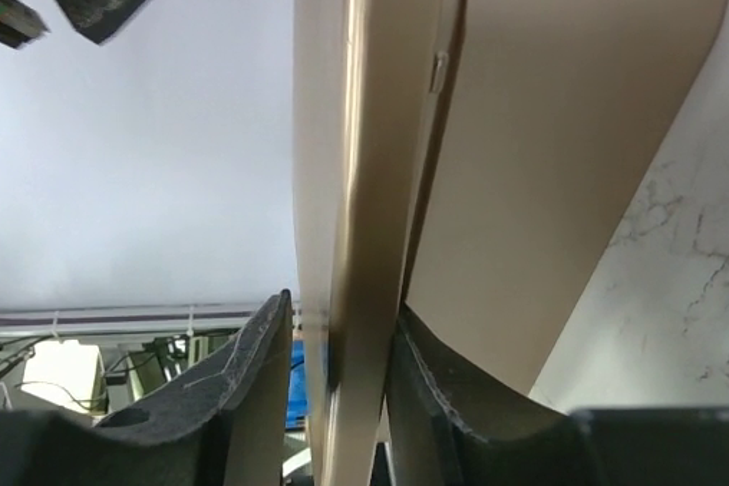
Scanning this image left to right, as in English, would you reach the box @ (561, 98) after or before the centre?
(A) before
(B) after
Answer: (B) after
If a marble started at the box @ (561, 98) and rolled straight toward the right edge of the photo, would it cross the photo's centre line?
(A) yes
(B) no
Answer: (B) no
